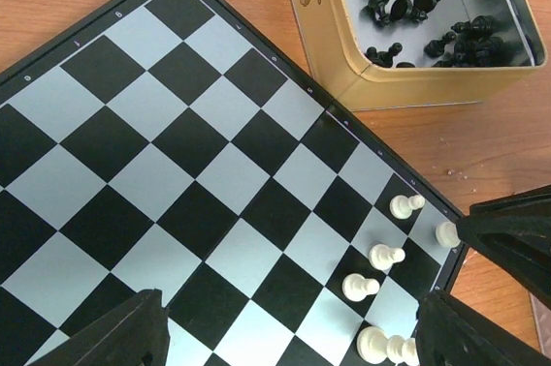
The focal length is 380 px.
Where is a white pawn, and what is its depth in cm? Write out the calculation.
Pixel: (359, 287)
Endpoints: (342, 283), (376, 294)
Size in pixels = √((376 − 342)² + (294 − 283)²) = 36 px
True size ≈ 2.1 cm
Distance = focal length × true size ÷ size in pixels = 380 × 2.1 ÷ 36 = 22.2 cm
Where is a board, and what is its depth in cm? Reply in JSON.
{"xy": [162, 153], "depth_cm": 20.9}
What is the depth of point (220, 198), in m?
0.214
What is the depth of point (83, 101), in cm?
20.2
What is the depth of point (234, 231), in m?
0.211
